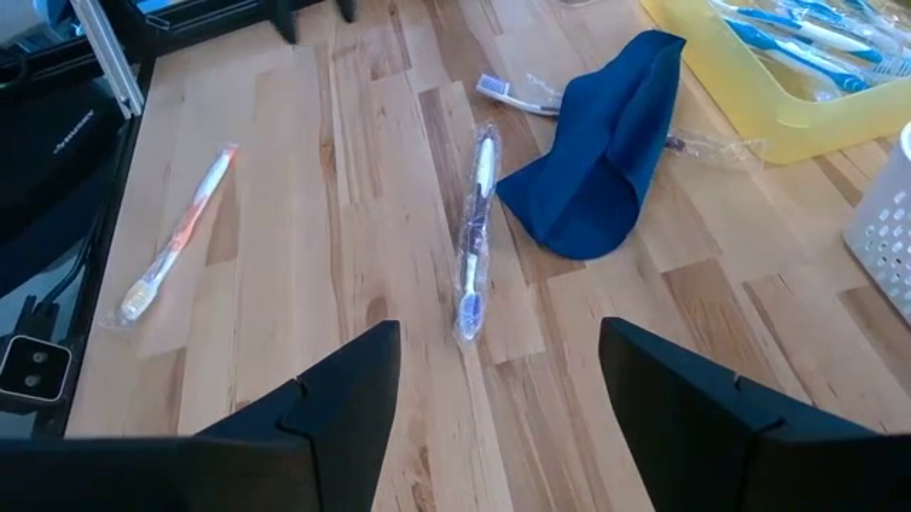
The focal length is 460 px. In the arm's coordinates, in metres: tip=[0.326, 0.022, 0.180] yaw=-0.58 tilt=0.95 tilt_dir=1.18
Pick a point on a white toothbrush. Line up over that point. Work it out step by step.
White toothbrush: at (491, 86)
Going straight down, the gripper lands at: (565, 459)
Error right in the image ≈ -0.030 m
Error up in the image ≈ 0.313 m
Image right, in the arm's axes = (cos(yaw), sin(yaw)) = (cos(-0.58), sin(-0.58)) = (0.836, -0.548)
Image up, in the arm's axes = (-sin(yaw), cos(yaw)) = (0.548, 0.836)
Move = error right · image right + error up · image up = -0.030 · (0.836, -0.548) + 0.313 · (0.548, 0.836) = (0.146, 0.278) m
New position = tip + move = (0.326, 0.022) + (0.146, 0.278) = (0.472, 0.300) m
Length of the move = √(0.146² + 0.278²) = 0.314 m
Lined up to begin with (within 0.02 m)? 0.314 ≥ 0.02, so no
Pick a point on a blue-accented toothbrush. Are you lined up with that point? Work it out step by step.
Blue-accented toothbrush: at (783, 50)
Going straight down, the gripper lands at: (565, 459)
Error right in the image ≈ 0.194 m
Error up in the image ≈ 0.273 m
Image right, in the arm's axes = (cos(yaw), sin(yaw)) = (cos(-0.58), sin(-0.58)) = (0.836, -0.548)
Image up, in the arm's axes = (-sin(yaw), cos(yaw)) = (0.548, 0.836)
Move = error right · image right + error up · image up = 0.194 · (0.836, -0.548) + 0.273 · (0.548, 0.836) = (0.312, 0.122) m
New position = tip + move = (0.326, 0.022) + (0.312, 0.122) = (0.638, 0.144) m
Length of the move = √(0.312² + 0.122²) = 0.335 m
Lined up (within 0.02 m)? 0.335 ≥ 0.02, so no
